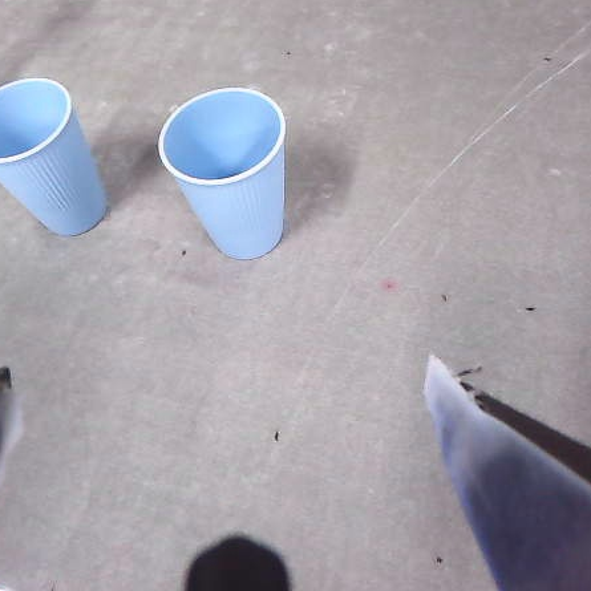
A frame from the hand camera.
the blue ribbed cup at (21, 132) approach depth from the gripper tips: 0.360 metres
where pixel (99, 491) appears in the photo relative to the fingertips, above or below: Below
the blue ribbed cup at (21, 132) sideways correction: Left 0.160 metres
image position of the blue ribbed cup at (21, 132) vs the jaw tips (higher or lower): Higher
